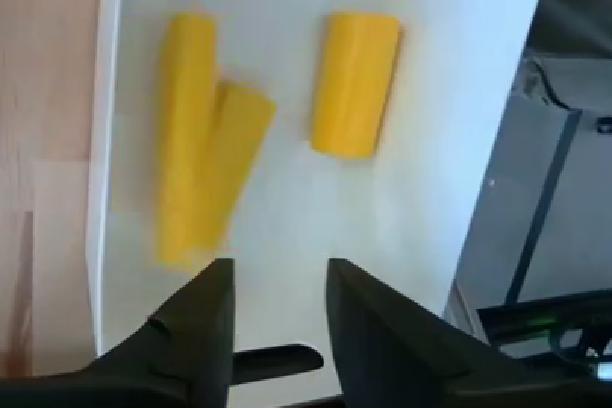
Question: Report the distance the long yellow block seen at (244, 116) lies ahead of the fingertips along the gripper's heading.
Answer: 12.2 centimetres

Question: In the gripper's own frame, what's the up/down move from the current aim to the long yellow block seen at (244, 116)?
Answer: 1.5 centimetres up

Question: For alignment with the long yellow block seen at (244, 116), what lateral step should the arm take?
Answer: 1.0 centimetres to the left

